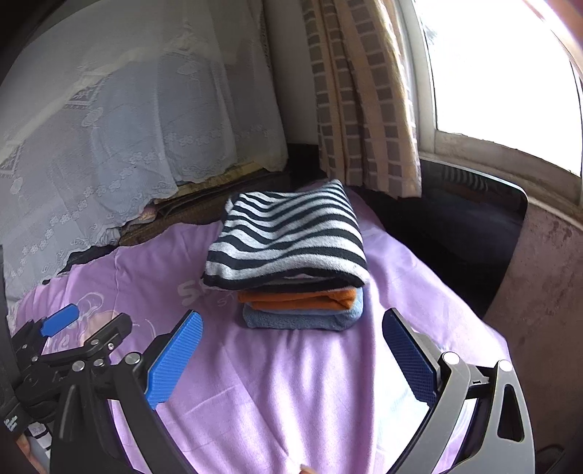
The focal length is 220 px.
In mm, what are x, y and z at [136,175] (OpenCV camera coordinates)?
(-535, -249, 594)

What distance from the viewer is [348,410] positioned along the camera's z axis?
0.200 metres

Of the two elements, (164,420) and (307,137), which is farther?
(307,137)

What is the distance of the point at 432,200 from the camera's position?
0.633 meters

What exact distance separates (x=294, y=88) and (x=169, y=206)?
0.665 m

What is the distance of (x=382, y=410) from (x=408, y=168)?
1.490ft

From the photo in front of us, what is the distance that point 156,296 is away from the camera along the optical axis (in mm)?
408

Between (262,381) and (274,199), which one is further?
(274,199)

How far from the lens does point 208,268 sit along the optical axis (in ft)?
0.800

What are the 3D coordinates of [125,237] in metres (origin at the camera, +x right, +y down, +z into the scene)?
(-0.630, -0.040, 0.667)

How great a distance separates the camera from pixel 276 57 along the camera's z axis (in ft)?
2.291

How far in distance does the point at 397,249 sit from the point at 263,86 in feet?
2.546

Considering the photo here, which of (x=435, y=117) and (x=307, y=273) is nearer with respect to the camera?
(x=307, y=273)

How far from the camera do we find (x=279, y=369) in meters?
0.261

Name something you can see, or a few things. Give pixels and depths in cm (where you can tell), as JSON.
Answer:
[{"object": "bright window", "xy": [510, 73]}, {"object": "black-and-white striped garment", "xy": [288, 237], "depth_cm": 27.9}, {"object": "light blue towel", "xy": [302, 317], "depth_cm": 31.2}, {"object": "purple printed sheet", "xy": [273, 383], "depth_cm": 24.5}]

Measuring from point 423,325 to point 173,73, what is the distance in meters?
0.962

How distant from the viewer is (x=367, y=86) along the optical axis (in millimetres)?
393

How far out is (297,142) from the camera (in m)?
0.869
